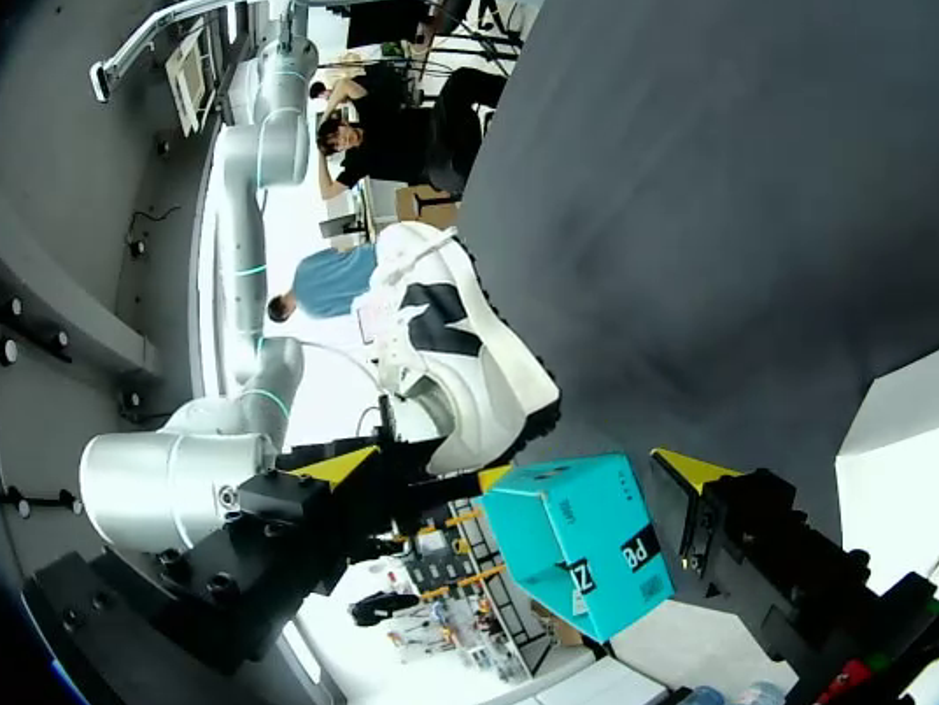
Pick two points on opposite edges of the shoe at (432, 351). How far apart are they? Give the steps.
Actual size ≈ 12.8 cm
Opposite edges: (383, 385), (495, 310)
Size in the image = √((495 - 383)² + (385 - 310)²) = 135 px
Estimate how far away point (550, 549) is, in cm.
79.4
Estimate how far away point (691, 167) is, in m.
0.339
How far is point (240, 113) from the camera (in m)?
3.655
